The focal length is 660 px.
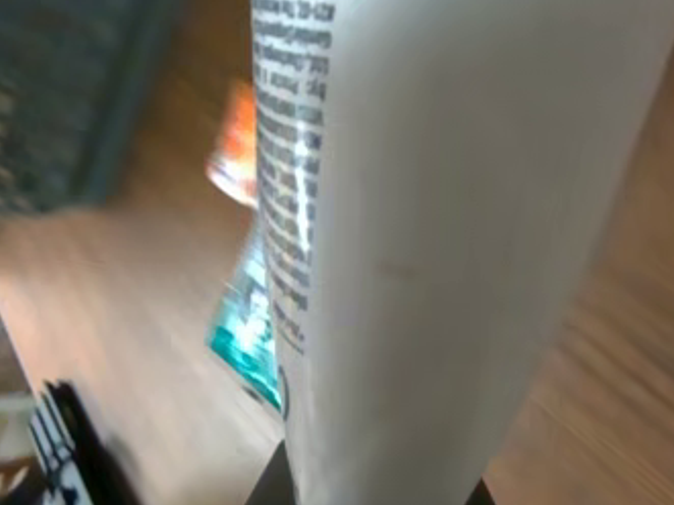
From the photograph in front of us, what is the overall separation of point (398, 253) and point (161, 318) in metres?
0.525

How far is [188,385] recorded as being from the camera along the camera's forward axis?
0.517 metres

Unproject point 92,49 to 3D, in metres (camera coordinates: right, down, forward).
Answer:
(-0.216, -0.180, 0.586)

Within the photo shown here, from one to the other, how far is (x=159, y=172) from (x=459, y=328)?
0.568m

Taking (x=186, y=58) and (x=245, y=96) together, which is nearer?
(x=245, y=96)

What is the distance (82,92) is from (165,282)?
0.194m

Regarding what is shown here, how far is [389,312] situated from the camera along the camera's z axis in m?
0.064

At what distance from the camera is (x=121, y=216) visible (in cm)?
64.5

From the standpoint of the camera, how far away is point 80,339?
0.668 metres

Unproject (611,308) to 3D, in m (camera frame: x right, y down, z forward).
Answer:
(0.121, 0.025, 0.287)

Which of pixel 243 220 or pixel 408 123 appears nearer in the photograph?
pixel 408 123

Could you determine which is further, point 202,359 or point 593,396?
point 202,359

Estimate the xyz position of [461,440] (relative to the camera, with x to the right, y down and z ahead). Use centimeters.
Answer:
(1.3, 1.9, 6.8)

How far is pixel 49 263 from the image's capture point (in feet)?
2.478

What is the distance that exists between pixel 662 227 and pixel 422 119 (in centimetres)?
25.2

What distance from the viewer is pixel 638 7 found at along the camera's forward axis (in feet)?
0.197

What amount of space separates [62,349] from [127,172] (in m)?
0.202

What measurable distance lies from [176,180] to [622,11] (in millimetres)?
547

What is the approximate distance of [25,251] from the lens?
32.29 inches

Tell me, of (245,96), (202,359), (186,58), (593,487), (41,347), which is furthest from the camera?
(41,347)

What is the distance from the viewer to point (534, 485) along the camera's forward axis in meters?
0.302

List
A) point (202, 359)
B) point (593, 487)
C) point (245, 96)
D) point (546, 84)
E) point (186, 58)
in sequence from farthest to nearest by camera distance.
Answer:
point (186, 58) > point (202, 359) > point (245, 96) > point (593, 487) > point (546, 84)

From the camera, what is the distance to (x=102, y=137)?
63.7 centimetres
